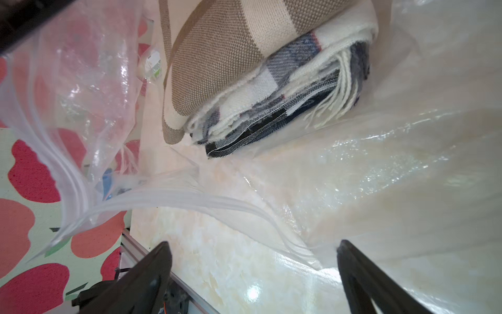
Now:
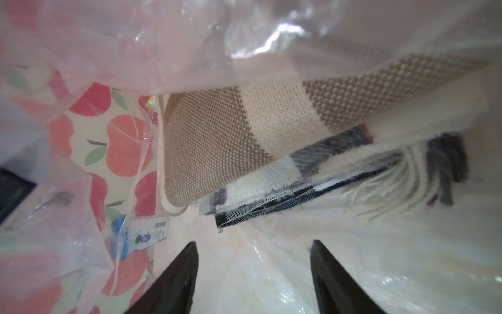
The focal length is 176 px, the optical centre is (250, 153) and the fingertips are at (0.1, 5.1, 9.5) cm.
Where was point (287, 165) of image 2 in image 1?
[268, 82]
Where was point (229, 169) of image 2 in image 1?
[231, 64]
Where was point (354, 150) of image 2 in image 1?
[311, 60]
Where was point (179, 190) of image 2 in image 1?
[187, 92]
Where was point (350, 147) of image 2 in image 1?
[309, 59]
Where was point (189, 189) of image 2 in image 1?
[196, 90]
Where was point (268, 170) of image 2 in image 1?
[254, 89]
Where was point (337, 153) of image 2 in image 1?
[301, 64]
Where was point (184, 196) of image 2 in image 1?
[191, 97]
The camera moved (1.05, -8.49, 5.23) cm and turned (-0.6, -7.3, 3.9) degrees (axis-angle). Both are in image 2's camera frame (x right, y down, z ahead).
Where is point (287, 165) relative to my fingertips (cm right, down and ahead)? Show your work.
Match in image 1: (268, 82)
Lens distortion: small, but non-square pixels can throw off triangulation
Depth ~ 13.1 cm
Right of the camera = (x - centre x) * depth / focal length = (287 - 250) * 13.1 / 176 = 2.8 cm
Down from the camera = (y - centre y) * depth / focal length = (165 - 153) * 13.1 / 176 = 0.9 cm
From the fingertips = (right, down, depth) - fingertips = (2.8, 0.9, 13.1) - (0.1, 5.1, 9.5) = (2.7, -4.2, 3.6) cm
Between the fingers? no
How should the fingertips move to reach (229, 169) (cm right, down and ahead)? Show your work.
Match in image 1: (231, 64)
Lens distortion: small, but non-square pixels can throw off triangulation
Depth ~ 10.8 cm
Right of the camera = (x - centre x) * depth / focal length = (229 - 250) * 10.8 / 176 = -1.3 cm
Down from the camera = (y - centre y) * depth / focal length = (169 - 153) * 10.8 / 176 = 1.0 cm
From the fingertips = (right, down, depth) - fingertips = (-1.3, 1.0, 10.8) - (0.1, 5.1, 9.5) = (-1.4, -4.1, 1.3) cm
Between the fingers? no
